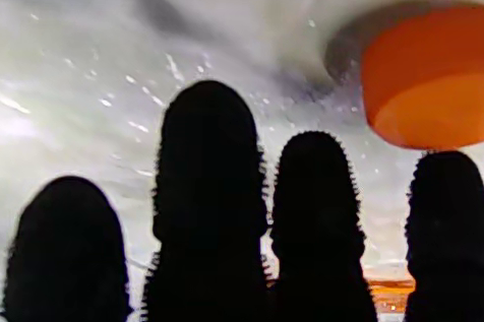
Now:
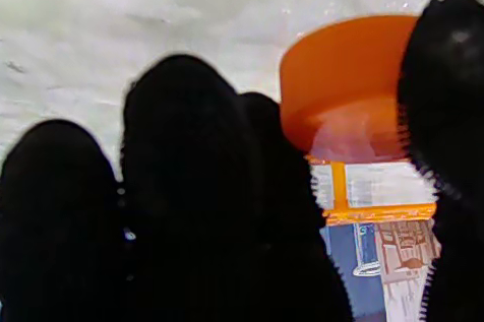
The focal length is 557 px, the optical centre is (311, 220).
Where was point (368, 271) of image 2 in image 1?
out of view
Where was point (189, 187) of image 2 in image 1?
moved
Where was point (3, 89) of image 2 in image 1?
out of view
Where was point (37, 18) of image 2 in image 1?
out of view
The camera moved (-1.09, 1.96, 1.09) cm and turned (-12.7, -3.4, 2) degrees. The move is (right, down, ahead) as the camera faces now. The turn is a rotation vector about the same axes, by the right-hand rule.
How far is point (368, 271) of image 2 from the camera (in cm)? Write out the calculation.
Same point in image 1: out of view, so can't triangulate
Estimated depth ≈ 135.7 cm
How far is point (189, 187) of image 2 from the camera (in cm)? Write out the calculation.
Same point in image 1: it moved, so can't triangulate
Estimated depth ≈ 8.5 cm
